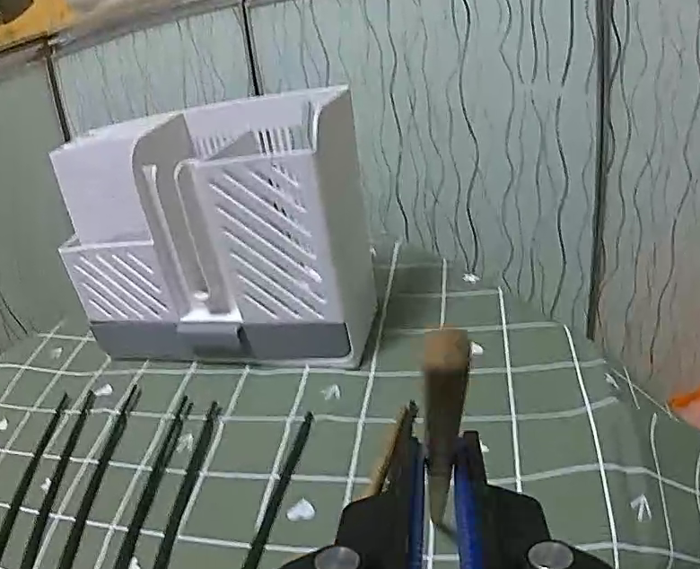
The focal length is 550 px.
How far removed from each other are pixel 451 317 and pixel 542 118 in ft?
0.993

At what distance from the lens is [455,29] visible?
58.1 centimetres

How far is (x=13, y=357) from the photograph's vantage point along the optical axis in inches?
18.78

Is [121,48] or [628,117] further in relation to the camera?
[121,48]

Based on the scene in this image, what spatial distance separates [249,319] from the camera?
394 mm

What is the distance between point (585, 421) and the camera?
1.001 ft

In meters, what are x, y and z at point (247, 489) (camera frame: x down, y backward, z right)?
(0.121, -0.311, -0.064)

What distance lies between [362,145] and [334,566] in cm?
66.9

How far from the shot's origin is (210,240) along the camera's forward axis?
0.367 meters

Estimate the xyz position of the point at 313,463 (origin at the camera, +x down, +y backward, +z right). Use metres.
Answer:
(0.107, -0.322, -0.024)

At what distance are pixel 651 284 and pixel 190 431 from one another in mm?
556

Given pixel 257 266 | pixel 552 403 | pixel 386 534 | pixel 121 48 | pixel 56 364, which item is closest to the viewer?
pixel 386 534

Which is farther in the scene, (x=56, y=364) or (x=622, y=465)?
(x=56, y=364)

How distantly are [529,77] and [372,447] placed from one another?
457 mm

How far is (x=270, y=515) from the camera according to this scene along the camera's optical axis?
0.955ft

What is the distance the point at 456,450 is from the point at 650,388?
2.318 feet

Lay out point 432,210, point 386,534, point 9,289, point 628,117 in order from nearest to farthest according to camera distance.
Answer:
point 386,534 → point 628,117 → point 432,210 → point 9,289

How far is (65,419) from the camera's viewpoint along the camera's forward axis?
393 mm

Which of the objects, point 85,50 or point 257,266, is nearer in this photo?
point 257,266

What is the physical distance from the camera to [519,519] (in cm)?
8.8

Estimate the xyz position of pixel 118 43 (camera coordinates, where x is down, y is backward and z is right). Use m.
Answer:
(-0.386, -0.774, -0.382)

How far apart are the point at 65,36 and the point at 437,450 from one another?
0.996 metres

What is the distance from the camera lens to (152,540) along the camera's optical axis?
286mm
